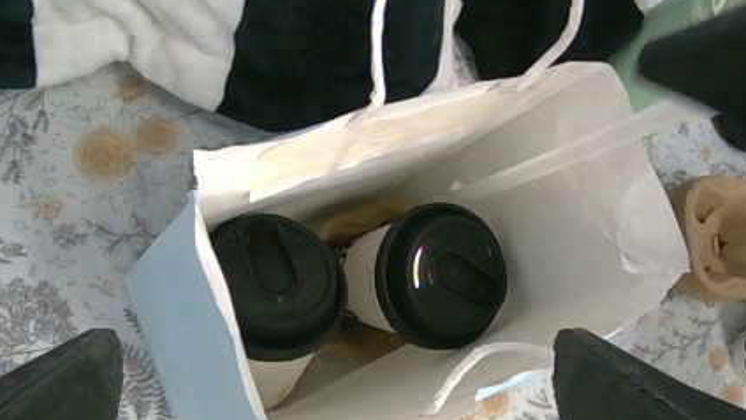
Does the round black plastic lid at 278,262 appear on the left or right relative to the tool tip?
left
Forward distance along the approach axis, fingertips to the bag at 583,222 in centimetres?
19.0
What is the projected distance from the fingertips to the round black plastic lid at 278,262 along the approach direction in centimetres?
17.5
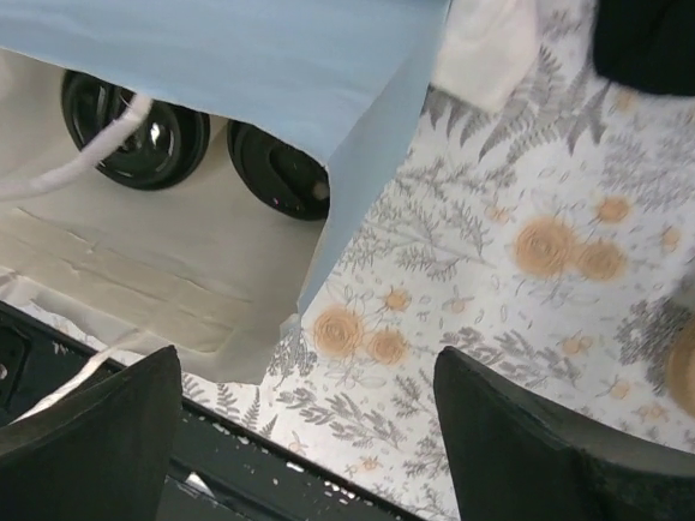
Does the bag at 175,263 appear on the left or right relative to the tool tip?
left
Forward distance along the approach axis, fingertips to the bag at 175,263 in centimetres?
11.7
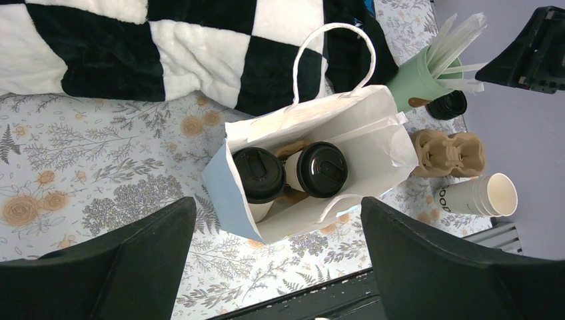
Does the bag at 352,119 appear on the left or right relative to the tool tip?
right
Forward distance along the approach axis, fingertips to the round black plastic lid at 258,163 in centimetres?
18.1
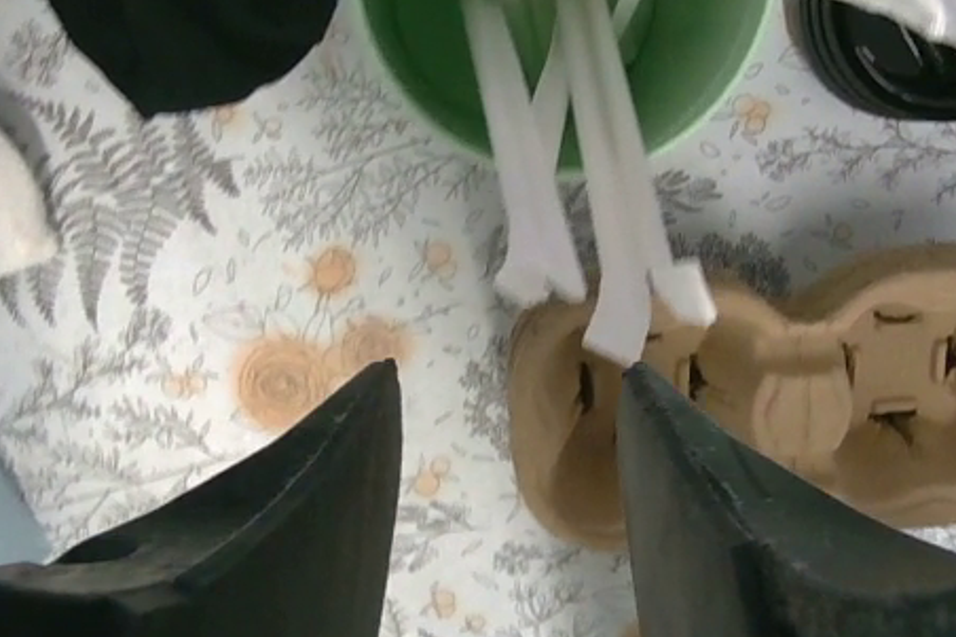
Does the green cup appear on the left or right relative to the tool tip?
right
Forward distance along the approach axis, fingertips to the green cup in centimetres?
13.8
